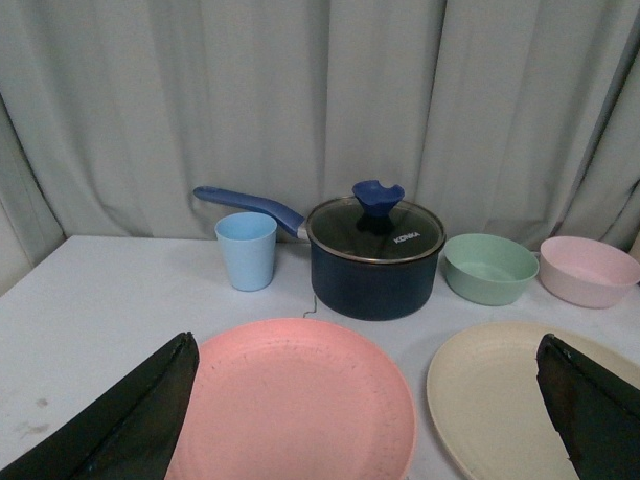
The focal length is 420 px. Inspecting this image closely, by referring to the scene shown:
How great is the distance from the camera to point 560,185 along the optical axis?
0.571m

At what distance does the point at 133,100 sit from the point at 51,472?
0.536m

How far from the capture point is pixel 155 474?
3.21 inches

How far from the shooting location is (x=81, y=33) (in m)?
0.488

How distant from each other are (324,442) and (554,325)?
323 millimetres

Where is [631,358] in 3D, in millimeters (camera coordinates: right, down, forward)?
(344, 131, 454)

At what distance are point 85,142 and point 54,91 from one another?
0.072 m

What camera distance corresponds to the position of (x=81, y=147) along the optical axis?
56.5 centimetres

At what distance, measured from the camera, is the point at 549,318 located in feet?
1.679

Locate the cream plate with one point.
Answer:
(509, 401)

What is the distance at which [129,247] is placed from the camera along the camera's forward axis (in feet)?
2.113

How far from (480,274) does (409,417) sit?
304 mm

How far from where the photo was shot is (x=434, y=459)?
1.141 ft

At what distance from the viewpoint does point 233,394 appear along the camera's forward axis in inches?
15.77

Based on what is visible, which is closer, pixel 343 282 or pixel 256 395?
pixel 256 395

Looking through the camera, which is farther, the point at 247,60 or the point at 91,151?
the point at 91,151

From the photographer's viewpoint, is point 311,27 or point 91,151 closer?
point 311,27

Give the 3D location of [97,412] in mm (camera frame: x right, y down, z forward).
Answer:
(-39, 30, 72)

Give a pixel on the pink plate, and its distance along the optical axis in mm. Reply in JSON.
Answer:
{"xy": [295, 405], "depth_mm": 392}
